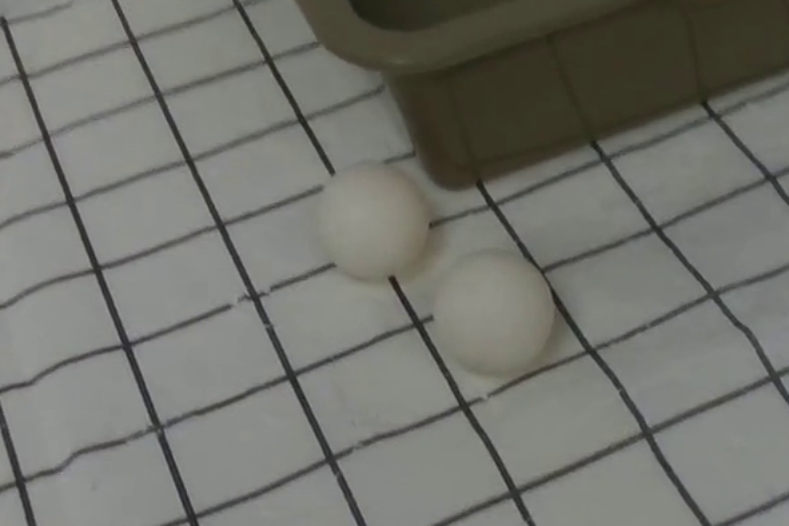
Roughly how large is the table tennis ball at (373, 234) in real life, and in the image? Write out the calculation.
Physical size ≈ 4.0 cm
Edges: (373, 163), (373, 279)
Apparent size = 279 − 163 = 116 px
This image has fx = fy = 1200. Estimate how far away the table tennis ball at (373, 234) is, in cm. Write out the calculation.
Distance from the camera = focal length × physical size ÷ apparent size = 1200 × 4.0 ÷ 116 = 41.4 cm
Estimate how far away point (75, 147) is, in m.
0.486
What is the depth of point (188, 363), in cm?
42.3
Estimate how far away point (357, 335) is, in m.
0.424
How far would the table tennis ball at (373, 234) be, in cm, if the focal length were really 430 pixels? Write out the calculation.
Distance from the camera = focal length × physical size ÷ apparent size = 430 × 4.0 ÷ 116 = 14.8 cm
